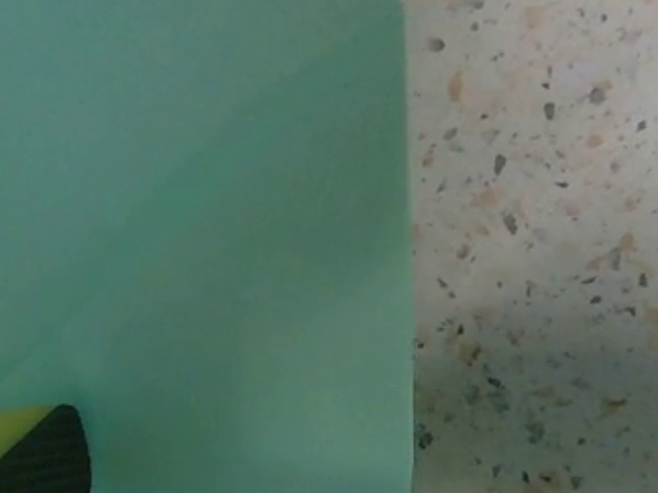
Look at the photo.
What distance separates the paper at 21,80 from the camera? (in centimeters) I'd say 12.1 cm.
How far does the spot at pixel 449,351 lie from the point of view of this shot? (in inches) That's 4.5 in.
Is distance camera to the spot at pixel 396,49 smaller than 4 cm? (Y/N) N
